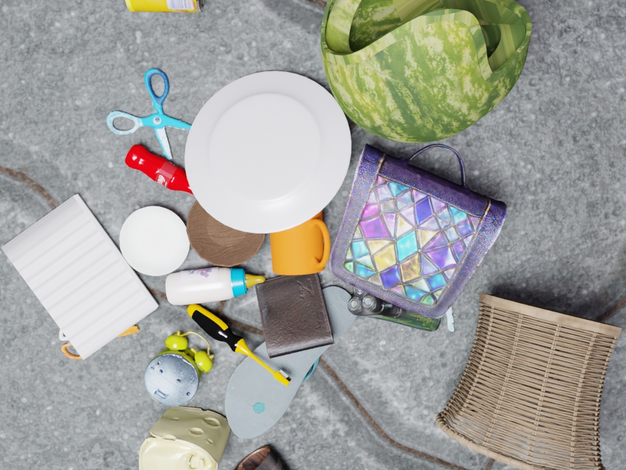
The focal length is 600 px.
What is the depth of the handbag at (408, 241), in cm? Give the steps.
Edges: (451, 148), (393, 305)
Real span across the line of sight ≈ 23.3 cm
Span in the image = sqrt((451 - 393)^2 + (305 - 148)^2) = 167 px
Depth = focal length * real span / span in the image = 600 * 23.3 / 167 = 83.7 cm
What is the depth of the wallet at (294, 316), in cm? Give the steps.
Edges: (283, 275), (301, 351)
Real span across the line of sight ≈ 11.5 cm
Span in the image = sqrt((301 - 283)^2 + (351 - 275)^2) = 78 px
Depth = focal length * real span / span in the image = 600 * 11.5 / 78 = 88.5 cm
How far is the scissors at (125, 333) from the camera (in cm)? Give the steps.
Edges: (60, 349), (139, 330)
Real span across the line of sight ≈ 12.6 cm
Span in the image = sqrt((139 - 60)^2 + (349 - 330)^2) = 81 px
Depth = focal length * real span / span in the image = 600 * 12.6 / 81 = 93.3 cm
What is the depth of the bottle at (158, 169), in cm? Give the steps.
Edges: (126, 154), (192, 191)
Real span across the line of sight ≈ 11.0 cm
Span in the image = sqrt((192 - 126)^2 + (191 - 154)^2) = 76 px
Depth = focal length * real span / span in the image = 600 * 11.0 / 76 = 86.8 cm
